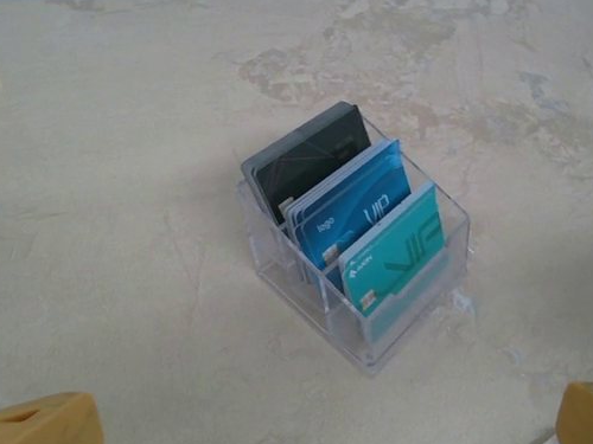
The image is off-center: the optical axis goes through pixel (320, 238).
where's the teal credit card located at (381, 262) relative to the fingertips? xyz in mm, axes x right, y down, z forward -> (34, -21, 168)
